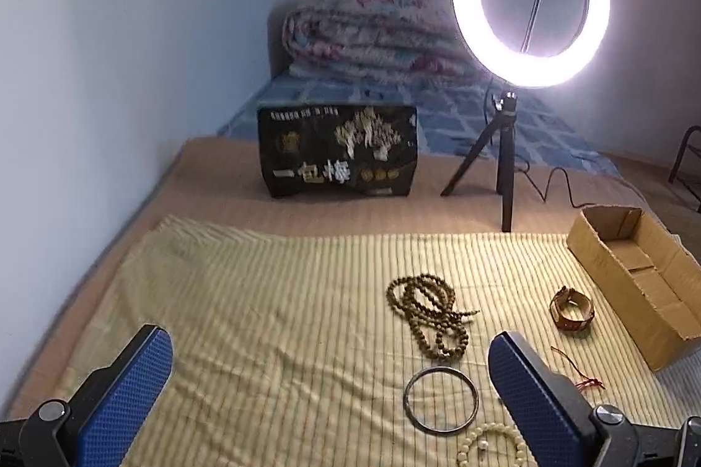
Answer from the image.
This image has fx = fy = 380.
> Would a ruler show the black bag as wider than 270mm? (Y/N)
N
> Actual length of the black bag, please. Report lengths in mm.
Probably 235mm.
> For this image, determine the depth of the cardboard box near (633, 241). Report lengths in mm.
Its depth is about 493mm.
